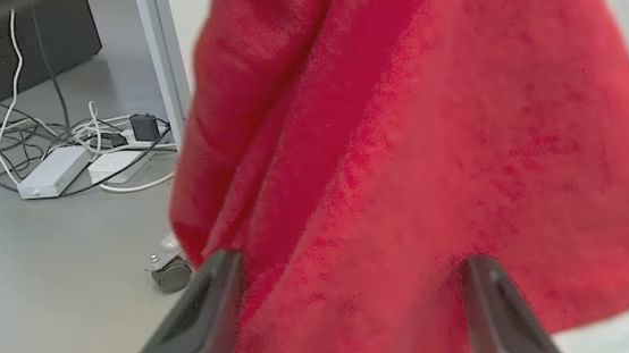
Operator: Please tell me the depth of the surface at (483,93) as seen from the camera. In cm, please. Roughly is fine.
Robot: 11 centimetres.
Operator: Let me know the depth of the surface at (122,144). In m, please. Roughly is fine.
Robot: Maybe 1.40 metres.
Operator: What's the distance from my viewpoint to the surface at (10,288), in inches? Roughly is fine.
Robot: It's 39 inches away.
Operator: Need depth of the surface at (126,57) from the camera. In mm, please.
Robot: About 2060 millimetres.
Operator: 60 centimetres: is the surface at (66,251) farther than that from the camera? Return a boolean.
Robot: True
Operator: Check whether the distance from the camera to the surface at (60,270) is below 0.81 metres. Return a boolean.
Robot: False
